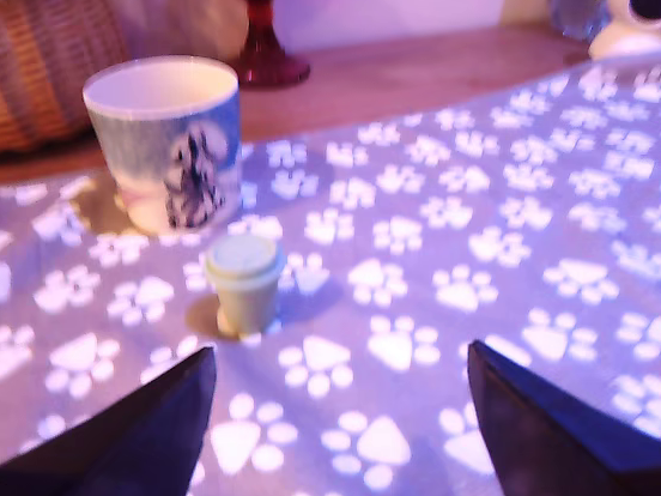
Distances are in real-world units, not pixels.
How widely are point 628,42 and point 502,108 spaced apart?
0.148m

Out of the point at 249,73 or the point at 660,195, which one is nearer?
the point at 660,195

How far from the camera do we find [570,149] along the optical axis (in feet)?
1.315

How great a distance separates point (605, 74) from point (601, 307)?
0.299m

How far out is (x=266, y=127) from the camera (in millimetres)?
439

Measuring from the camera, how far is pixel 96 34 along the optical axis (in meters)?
0.386

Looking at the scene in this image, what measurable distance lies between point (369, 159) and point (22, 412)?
26.4 cm

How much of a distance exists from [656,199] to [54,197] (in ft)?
1.255

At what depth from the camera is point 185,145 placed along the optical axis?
280 millimetres

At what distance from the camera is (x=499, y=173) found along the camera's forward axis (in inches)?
14.68

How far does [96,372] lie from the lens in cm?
23.6

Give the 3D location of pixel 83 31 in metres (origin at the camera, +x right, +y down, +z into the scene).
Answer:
(-0.173, -0.151, 0.374)

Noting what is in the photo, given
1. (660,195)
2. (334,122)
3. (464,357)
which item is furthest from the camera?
(334,122)

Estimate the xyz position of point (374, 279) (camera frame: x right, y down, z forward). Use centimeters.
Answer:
(2.3, 1.7, 28.6)

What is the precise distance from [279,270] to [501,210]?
0.542 ft

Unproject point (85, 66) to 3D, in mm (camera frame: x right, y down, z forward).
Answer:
(-174, -129, 380)

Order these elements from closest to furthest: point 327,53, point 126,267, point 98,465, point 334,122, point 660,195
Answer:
point 98,465 → point 126,267 → point 660,195 → point 334,122 → point 327,53

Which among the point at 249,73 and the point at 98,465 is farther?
the point at 249,73

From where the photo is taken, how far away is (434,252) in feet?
0.998

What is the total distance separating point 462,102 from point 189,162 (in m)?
0.281

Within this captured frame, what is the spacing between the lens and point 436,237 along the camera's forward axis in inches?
12.38

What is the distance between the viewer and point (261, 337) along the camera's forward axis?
0.253 meters

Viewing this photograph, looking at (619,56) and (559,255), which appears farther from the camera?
(619,56)
